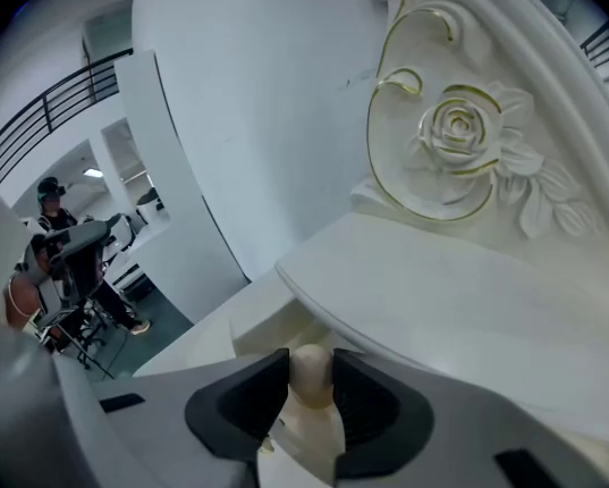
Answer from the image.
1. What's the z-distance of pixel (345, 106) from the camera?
17.9 cm
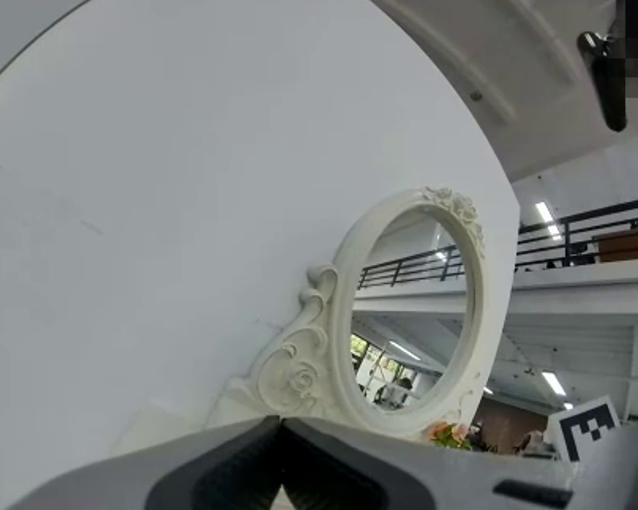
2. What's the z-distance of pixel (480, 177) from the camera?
92.7 cm
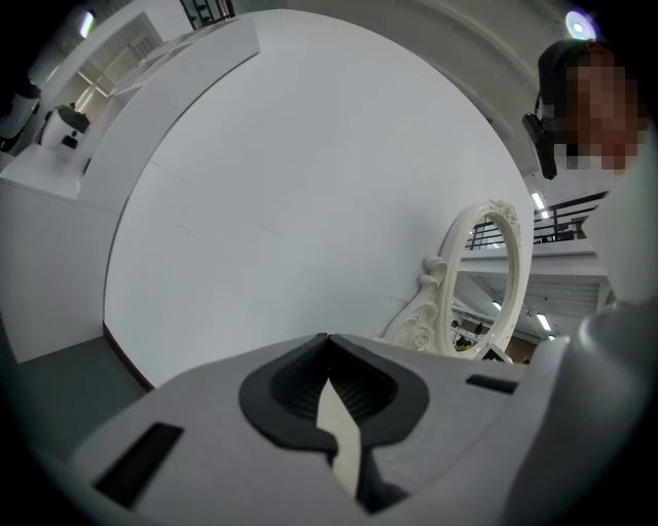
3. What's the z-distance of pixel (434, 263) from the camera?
40.8 cm
